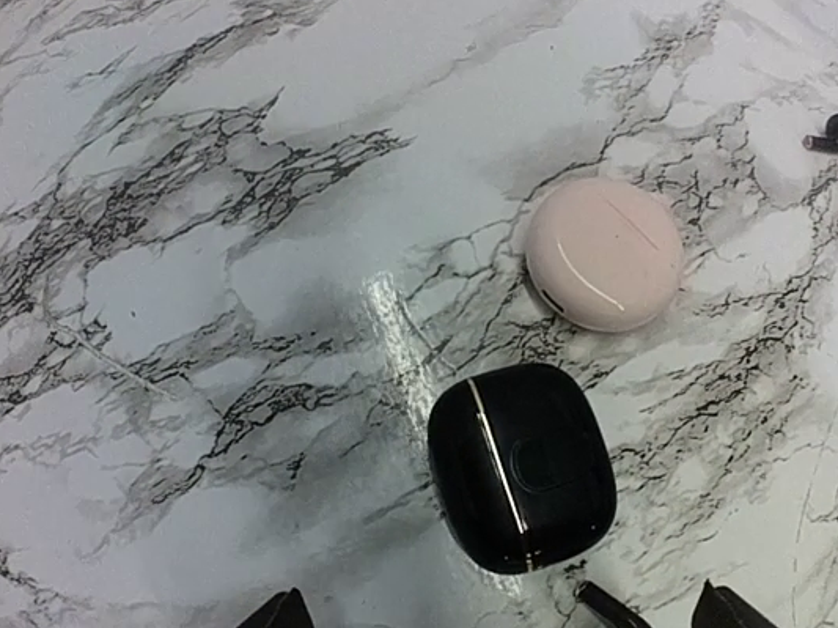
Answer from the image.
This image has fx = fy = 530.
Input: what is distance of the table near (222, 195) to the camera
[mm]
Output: 161 mm
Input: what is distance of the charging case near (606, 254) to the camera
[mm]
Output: 148 mm
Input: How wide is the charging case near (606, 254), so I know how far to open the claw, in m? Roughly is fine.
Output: 0.05 m
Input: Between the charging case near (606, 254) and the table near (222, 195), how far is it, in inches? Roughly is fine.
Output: 5 in
